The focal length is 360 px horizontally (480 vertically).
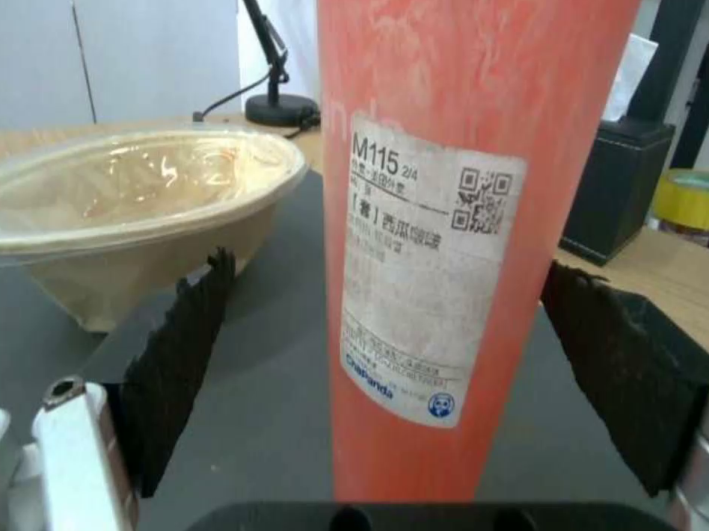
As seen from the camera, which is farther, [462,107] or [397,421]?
[397,421]

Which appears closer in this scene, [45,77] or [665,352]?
[665,352]

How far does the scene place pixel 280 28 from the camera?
941mm

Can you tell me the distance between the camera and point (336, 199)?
95mm

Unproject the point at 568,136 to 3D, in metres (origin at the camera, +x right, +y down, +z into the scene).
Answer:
(0.044, -0.020, 0.073)

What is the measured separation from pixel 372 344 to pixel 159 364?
0.052 meters

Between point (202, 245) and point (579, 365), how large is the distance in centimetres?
19.4

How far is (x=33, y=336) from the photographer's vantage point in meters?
0.253

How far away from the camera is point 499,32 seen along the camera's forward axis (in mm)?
62

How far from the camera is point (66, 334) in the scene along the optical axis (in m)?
0.256

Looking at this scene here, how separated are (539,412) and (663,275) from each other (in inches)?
9.79

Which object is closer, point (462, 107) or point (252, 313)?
point (462, 107)

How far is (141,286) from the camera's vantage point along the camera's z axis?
204mm

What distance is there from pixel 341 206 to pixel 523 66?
4.7 cm

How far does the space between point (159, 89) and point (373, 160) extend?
1151 millimetres

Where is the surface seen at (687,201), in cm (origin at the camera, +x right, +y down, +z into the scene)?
(53.5, -7.8, 57.5)

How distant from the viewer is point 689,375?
2.88 inches

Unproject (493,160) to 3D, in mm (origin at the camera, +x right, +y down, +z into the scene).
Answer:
(27, -16, 71)

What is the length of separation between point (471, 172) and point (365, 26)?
3.0 cm

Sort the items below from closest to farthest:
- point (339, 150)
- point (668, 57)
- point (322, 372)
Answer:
point (339, 150), point (322, 372), point (668, 57)

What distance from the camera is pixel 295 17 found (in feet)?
2.933

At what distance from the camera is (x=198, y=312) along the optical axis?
0.329 feet

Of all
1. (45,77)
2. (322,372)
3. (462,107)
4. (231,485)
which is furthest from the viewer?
(45,77)
